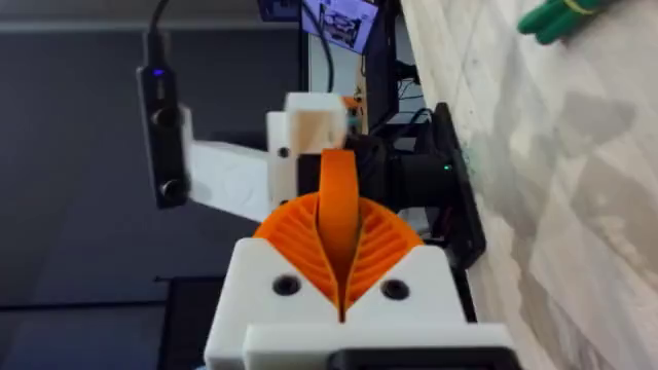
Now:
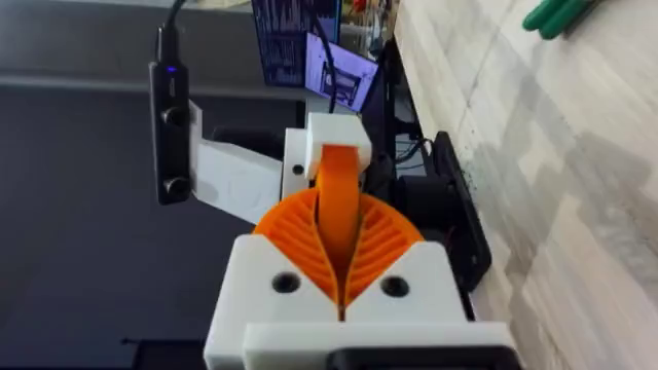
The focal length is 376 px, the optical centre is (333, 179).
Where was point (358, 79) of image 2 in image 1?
[358, 22]
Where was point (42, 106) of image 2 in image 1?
[37, 55]
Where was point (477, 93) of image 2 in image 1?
[476, 71]
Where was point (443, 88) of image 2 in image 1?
[443, 54]
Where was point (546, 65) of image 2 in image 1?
[542, 67]
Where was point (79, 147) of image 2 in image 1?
[83, 96]
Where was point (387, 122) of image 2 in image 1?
[389, 67]
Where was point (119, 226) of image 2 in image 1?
[136, 174]
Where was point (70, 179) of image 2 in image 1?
[80, 130]
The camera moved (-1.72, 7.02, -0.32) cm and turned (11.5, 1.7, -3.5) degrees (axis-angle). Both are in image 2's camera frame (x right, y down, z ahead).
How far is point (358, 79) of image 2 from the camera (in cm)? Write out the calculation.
In image 1: (358, 22)
Lens distortion: small
With the camera's turn undone = (358, 22) rotated by (-11.5, -1.7, 3.5) degrees = (352, 106)
Parallax in y = 106 - 79 = 27 px
Pixels from centre = 106 - 179 = -73 px
Depth = (focal length * move down - pixels from centre * move ahead) / parallax = (376 * 7.02 - (-73) * (-0.32)) / 27 = (2639.52 - 23.36) / 27 = 2616.16 / 27 = 96.9 cm
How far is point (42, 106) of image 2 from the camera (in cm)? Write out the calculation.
In image 1: (37, 55)
Lens distortion: small
With the camera's turn undone = (37, 55) rotated by (-11.5, -1.7, 3.5) degrees = (39, 115)
Parallax in y = 115 - 106 = 9 px, too small to triangulate
Estimated depth: about 294.8 cm
